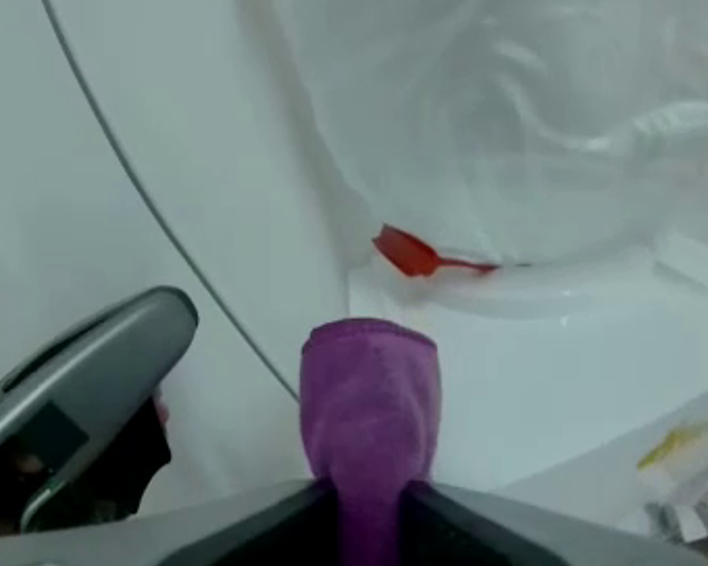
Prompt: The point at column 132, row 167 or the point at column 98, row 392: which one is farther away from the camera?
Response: the point at column 132, row 167

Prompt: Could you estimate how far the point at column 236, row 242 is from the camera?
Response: 344 millimeters

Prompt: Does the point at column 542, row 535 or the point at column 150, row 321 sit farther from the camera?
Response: the point at column 150, row 321

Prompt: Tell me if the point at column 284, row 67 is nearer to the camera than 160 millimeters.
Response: no

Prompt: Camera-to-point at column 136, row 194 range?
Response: 312 millimeters

